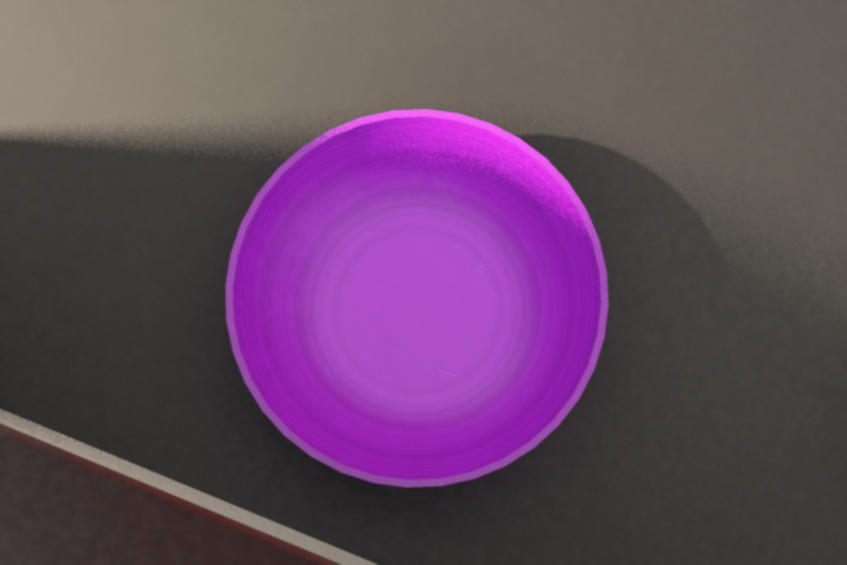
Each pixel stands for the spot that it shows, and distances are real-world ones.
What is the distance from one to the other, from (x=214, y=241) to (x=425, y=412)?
4.79 inches

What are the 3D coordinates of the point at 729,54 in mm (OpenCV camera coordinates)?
(138, -103, 960)

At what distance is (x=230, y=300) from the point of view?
0.90 metres

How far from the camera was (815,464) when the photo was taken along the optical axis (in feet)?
3.04

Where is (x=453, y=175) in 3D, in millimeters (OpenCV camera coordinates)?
(13, -47, 936)

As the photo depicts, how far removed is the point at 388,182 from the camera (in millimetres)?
938

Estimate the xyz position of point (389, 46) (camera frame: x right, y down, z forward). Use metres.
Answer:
(-0.015, -0.107, 0.963)

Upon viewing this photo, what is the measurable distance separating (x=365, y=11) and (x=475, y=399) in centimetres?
18.4

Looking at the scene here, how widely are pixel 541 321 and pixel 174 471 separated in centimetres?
17.3

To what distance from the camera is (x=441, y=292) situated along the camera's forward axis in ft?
3.08

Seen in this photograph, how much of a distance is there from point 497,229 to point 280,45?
13.1 cm

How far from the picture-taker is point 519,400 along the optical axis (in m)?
0.92

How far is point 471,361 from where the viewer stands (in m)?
0.93

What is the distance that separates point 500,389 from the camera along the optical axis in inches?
36.45

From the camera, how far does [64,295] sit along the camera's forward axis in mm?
944

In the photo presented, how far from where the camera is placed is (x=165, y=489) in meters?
0.76

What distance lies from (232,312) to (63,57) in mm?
154

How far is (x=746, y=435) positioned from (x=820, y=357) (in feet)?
0.16
